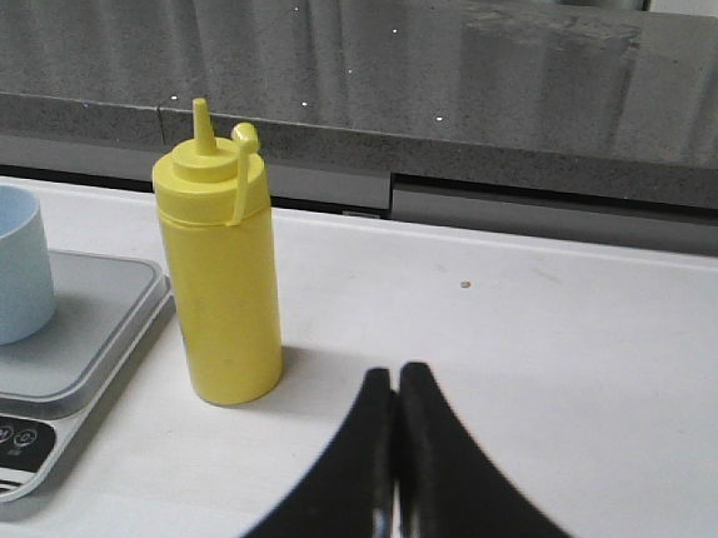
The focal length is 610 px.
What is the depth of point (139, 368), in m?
0.43
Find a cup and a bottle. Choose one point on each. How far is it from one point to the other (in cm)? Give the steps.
Cup: at (26, 278), depth ~ 37.9 cm
Bottle: at (209, 183), depth ~ 32.9 cm
Offset in the image plane ~ 13.7 cm
Depth offset = 37.9 - 32.9 = 5.0 cm
Straight-line distance = sqrt(offset in the image plane**2 + depth offset**2) = sqrt(13.7**2 + 5.0**2) = 14.6 cm
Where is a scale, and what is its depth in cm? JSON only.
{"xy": [56, 372], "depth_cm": 38.2}
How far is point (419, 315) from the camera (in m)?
0.50
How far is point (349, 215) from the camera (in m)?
0.64
